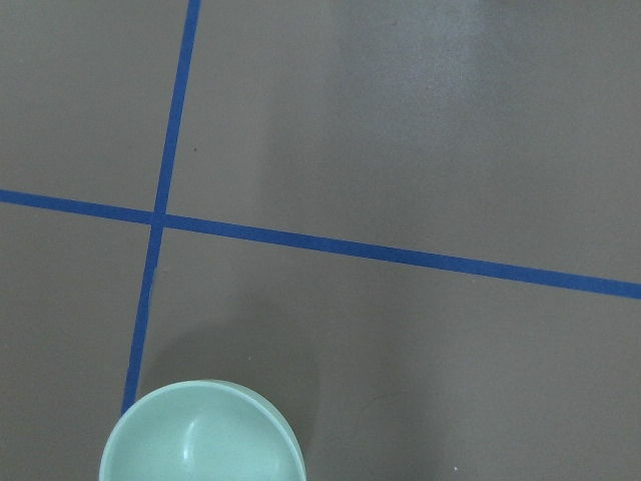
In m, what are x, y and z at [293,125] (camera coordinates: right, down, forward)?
(-0.020, -0.083, 0.341)

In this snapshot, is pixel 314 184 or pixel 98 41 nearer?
pixel 314 184

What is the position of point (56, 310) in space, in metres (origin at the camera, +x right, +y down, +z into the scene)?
(-0.209, 0.056, 0.365)

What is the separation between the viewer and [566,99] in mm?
313

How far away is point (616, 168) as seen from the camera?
0.307 m

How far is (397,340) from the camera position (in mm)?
325

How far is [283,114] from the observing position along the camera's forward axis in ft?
1.122

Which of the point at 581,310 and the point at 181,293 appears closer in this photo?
the point at 581,310

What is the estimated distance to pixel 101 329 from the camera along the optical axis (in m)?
0.359

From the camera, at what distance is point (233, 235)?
34.5 cm

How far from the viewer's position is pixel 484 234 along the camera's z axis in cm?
31.9

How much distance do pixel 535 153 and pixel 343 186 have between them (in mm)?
133

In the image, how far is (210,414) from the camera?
1.097 ft

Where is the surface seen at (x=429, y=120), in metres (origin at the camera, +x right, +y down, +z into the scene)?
(0.077, -0.083, 0.326)

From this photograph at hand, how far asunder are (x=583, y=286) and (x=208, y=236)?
0.265m

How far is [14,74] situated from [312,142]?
0.257 meters

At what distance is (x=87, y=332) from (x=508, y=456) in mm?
322

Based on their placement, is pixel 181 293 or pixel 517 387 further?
pixel 181 293

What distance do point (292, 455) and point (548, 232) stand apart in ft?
0.739

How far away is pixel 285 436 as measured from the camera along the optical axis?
0.913ft

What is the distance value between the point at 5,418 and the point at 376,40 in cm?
41.2
